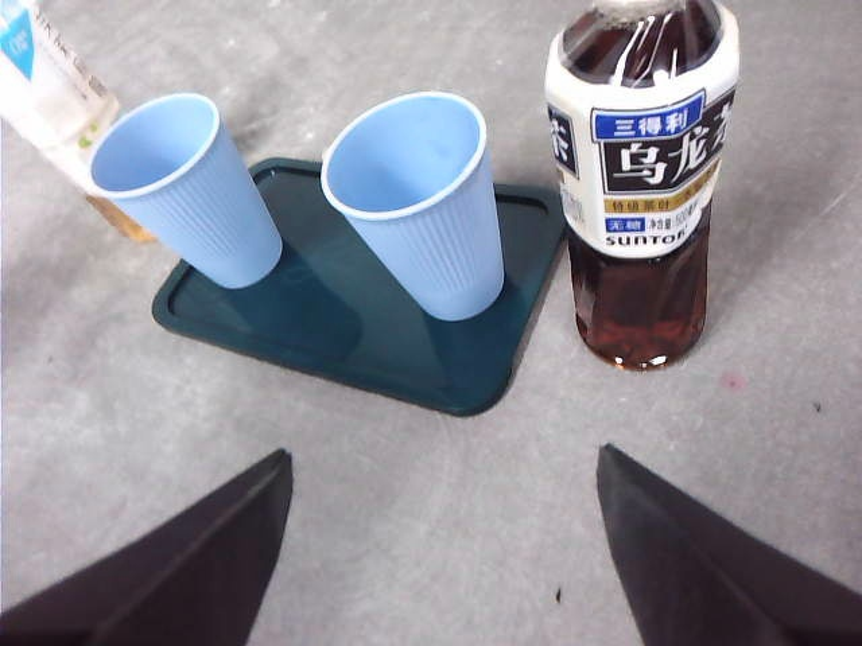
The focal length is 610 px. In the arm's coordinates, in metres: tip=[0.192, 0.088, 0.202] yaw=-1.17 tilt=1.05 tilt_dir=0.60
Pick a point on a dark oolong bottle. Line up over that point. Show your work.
Dark oolong bottle: pixel (645, 189)
Going straight down, the gripper lands at: (574, 634)
Gap right in the picture ≈ 0.057 m
Gap up in the picture ≈ 0.108 m
Picture right, in the arm's axes = (cos(yaw), sin(yaw)) = (cos(-1.17), sin(-1.17)) = (0.390, -0.921)
Picture up, in the arm's axes = (-sin(yaw), cos(yaw)) = (0.921, 0.390)
Move = gap right × picture right + gap up × picture up = 0.057 × (0.390, -0.921) + 0.108 × (0.921, 0.390) = (0.122, -0.010) m
Goal = tip + move = (0.192, 0.088) + (0.122, -0.010) = (0.314, 0.078) m
Length of the move = √(0.122² + (-0.010)²) = 0.122 m
Lined up before moving (within 0.02 m)? 0.122 ≥ 0.02, so no
